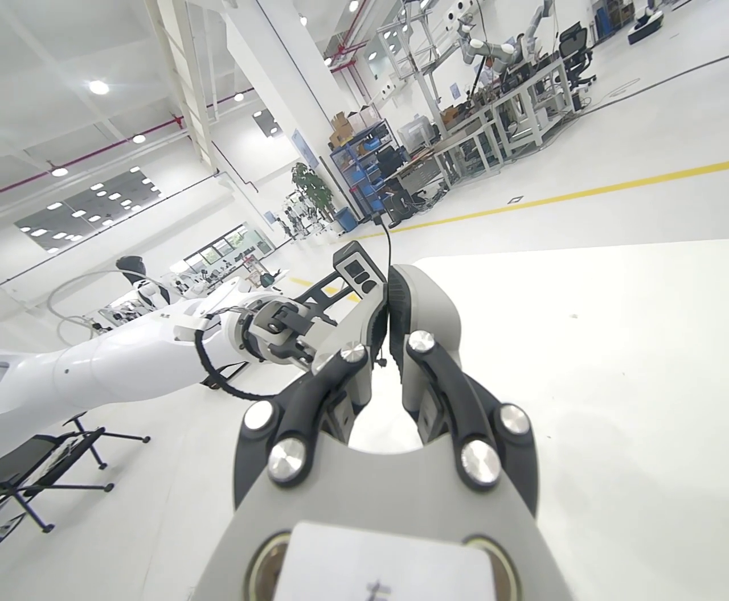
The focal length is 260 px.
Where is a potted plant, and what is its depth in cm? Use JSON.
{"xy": [304, 178], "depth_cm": 522.3}
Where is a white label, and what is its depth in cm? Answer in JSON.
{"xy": [330, 562], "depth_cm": 4.4}
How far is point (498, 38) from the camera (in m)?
3.690
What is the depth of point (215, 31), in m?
4.460
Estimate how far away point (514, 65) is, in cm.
327.6
